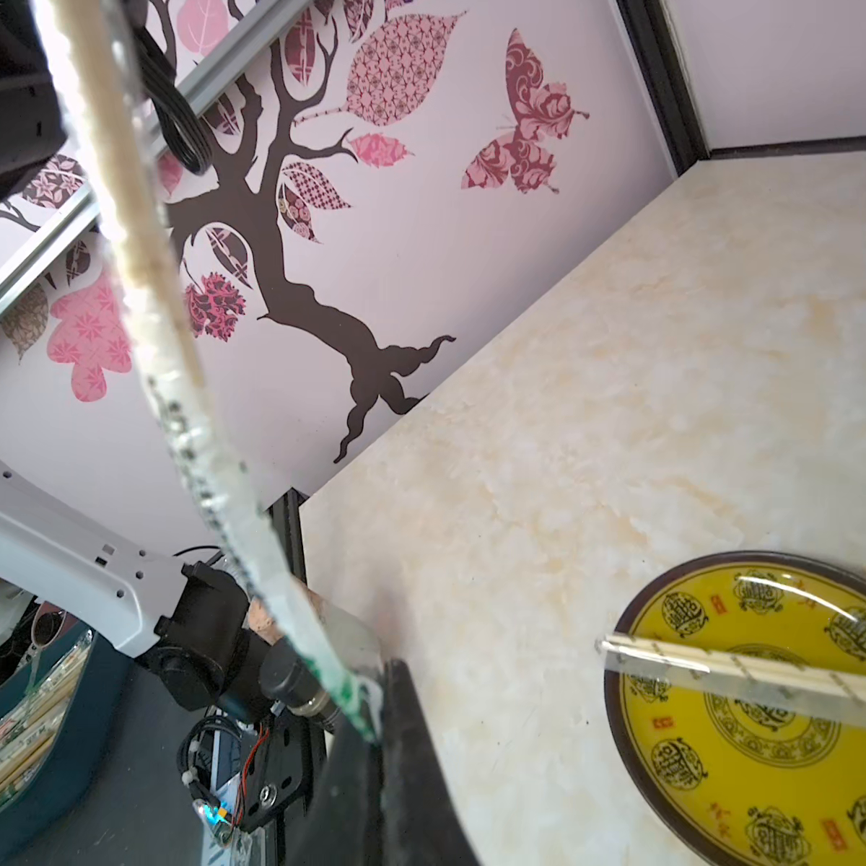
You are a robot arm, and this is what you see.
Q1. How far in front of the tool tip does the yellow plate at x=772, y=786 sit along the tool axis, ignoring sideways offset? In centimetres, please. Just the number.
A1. 7.0

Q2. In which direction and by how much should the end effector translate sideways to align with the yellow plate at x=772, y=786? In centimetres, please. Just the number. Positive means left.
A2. -18.2

